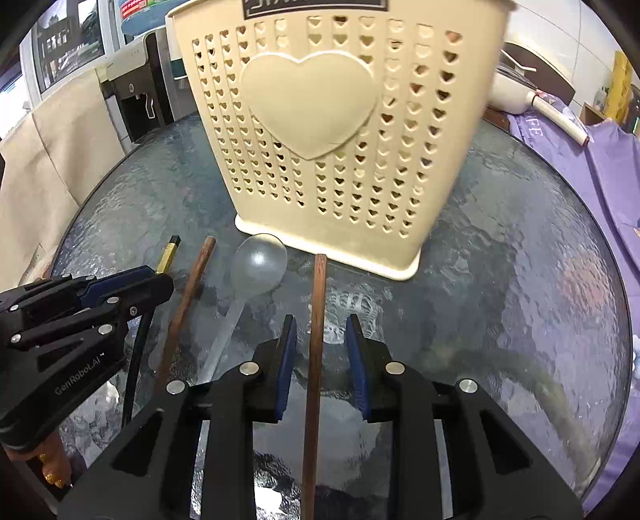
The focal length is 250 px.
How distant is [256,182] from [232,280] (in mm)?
64

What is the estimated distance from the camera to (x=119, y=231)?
0.187 metres

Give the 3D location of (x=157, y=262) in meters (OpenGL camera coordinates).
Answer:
(-0.128, -0.004, -0.163)

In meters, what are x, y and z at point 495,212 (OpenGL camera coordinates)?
(0.170, 0.044, -0.192)

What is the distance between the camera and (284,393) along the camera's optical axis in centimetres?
7.7

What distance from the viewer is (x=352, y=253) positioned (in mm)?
151

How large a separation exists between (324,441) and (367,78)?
154 mm

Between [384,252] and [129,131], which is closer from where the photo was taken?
[384,252]

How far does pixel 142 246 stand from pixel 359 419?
209mm

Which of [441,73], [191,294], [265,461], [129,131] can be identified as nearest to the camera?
[441,73]

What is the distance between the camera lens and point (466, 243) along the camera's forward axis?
0.550 ft

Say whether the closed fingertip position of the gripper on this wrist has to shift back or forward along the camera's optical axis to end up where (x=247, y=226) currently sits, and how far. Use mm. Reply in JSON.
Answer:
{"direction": "forward", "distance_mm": 44}

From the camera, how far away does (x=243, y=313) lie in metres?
0.138

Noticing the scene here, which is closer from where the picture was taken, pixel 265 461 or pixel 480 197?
pixel 265 461

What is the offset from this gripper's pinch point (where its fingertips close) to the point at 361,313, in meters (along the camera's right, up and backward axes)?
(0.023, 0.005, -0.008)

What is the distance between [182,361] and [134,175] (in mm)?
275

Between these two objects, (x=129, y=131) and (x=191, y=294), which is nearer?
(x=191, y=294)

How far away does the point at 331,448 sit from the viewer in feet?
0.307

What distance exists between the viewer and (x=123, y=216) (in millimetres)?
201

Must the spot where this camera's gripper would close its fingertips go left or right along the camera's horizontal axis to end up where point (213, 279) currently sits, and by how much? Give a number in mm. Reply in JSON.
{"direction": "left", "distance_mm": 72}

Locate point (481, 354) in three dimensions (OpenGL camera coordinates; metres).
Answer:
(0.097, -0.058, -0.117)

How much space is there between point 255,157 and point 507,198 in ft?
0.840

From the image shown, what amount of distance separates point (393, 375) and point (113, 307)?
12.0 centimetres

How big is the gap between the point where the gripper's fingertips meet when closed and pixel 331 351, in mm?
15

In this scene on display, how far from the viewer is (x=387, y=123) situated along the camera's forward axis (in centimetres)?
7.8

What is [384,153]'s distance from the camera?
0.090 metres

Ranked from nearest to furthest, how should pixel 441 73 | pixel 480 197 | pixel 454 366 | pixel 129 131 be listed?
pixel 441 73
pixel 454 366
pixel 480 197
pixel 129 131
